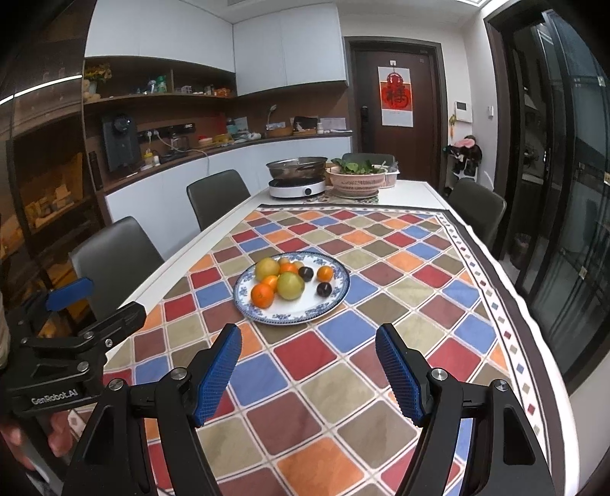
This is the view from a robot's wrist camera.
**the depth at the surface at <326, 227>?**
It's about 26in away.

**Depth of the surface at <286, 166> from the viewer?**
Roughly 34in from the viewpoint.

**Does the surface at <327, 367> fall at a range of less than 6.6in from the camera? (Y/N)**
N

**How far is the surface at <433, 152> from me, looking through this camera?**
Roughly 79in from the viewpoint.

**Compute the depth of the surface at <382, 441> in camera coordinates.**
Roughly 8in.

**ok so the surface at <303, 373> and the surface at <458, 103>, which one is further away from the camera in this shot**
Probably the surface at <458, 103>.

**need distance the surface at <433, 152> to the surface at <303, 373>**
It comes to 100in.

